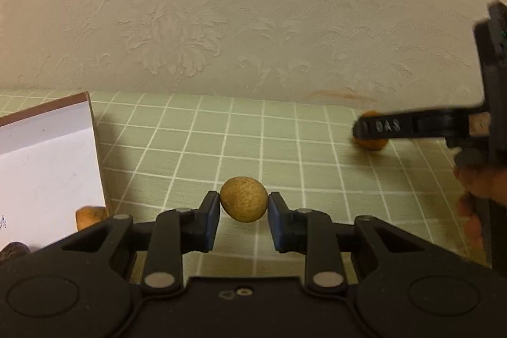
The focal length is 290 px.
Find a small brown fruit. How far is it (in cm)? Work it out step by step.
Pixel: (244, 196)
Edge pixels: (244, 176), (244, 222)
Size in pixels = 222 − 176 = 46 px
Actual size ≈ 2.5 cm
Distance from the camera = focal length × actual size / size in pixels = 290 × 2.5 / 46 = 15.8 cm
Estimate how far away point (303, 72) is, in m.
0.357
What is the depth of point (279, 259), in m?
0.187
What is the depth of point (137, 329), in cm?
4.4
